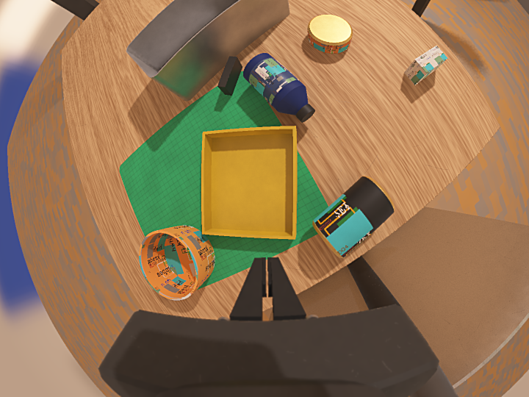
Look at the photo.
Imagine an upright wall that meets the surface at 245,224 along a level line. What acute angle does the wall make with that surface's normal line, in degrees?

0

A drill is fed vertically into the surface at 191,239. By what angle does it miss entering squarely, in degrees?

88

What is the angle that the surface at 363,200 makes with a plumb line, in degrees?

63

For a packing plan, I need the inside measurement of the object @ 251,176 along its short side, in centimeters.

15

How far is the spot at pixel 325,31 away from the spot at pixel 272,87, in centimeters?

16

